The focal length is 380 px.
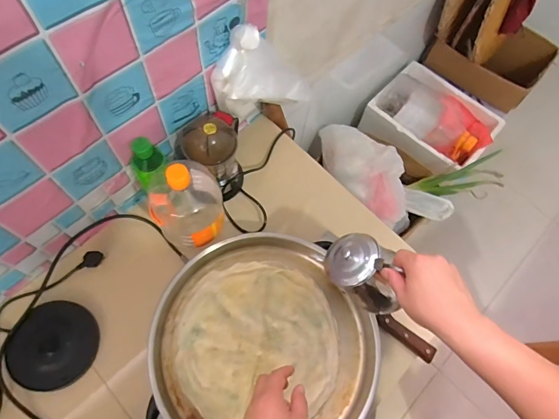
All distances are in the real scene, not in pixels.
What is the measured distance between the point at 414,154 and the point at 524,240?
72.5 cm

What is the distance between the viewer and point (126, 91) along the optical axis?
561mm

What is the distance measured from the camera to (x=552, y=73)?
7.073 ft

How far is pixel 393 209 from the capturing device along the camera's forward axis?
1.15 metres

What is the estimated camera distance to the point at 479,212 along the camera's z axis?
5.431 feet

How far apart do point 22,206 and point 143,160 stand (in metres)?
0.19

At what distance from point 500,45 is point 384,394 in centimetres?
134.8

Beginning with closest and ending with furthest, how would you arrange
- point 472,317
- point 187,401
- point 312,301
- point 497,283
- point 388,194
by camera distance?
point 472,317, point 187,401, point 312,301, point 388,194, point 497,283

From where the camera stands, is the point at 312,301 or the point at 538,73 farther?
the point at 538,73

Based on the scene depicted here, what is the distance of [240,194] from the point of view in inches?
32.25

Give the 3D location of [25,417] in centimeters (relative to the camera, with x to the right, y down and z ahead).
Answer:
(-42.3, 34.8, 63.0)

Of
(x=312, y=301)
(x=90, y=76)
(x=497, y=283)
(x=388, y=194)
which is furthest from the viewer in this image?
(x=497, y=283)

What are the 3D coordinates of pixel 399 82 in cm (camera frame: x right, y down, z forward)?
(44.7, -47.1, 143.8)

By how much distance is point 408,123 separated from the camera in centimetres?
144.4

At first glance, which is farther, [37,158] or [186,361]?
[186,361]

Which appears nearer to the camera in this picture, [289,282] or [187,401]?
[187,401]

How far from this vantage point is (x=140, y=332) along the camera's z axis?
27.86 inches

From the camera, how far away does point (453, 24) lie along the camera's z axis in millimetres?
1362

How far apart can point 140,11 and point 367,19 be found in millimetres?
696

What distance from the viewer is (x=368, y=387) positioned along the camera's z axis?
0.62 metres

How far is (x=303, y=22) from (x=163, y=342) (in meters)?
0.66

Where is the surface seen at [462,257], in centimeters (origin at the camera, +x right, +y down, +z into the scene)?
(80.3, 21.2, 170.4)

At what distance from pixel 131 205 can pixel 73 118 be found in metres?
0.30
